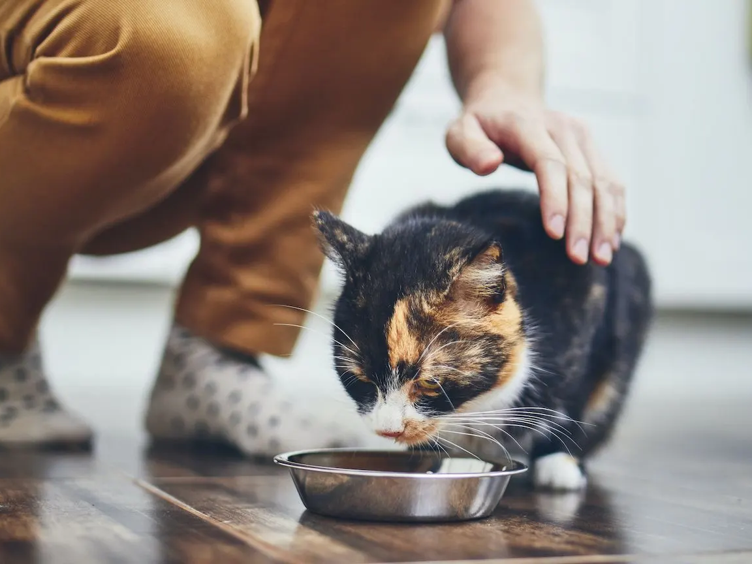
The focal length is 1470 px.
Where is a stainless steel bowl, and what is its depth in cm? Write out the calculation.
Position in the image: (397, 485)
Endpoints: (275, 461), (525, 470)
Apparent size = √((525 - 275)² + (470 - 461)²) = 250 px
Real size ≈ 14.0 cm
Depth = focal length · real size / apparent size = 1470 · 14.0 / 250 = 82.3 cm
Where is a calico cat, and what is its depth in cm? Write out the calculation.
Position in the image: (485, 331)
Endpoints: (322, 247), (626, 382)
Apparent size = √((626 - 322)² + (382 - 247)²) = 333 px
Real size ≈ 21.2 cm
Depth = focal length · real size / apparent size = 1470 · 21.2 / 333 = 93.6 cm
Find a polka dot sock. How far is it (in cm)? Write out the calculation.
Position in the image: (231, 403)
Endpoints: (157, 377), (356, 444)
Apparent size = √((356 - 157)² + (444 - 377)²) = 210 px
Real size ≈ 16.1 cm
Depth = focal length · real size / apparent size = 1470 · 16.1 / 210 = 112.7 cm
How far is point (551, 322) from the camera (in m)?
0.98
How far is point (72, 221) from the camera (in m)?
1.03
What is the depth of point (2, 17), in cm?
99.1
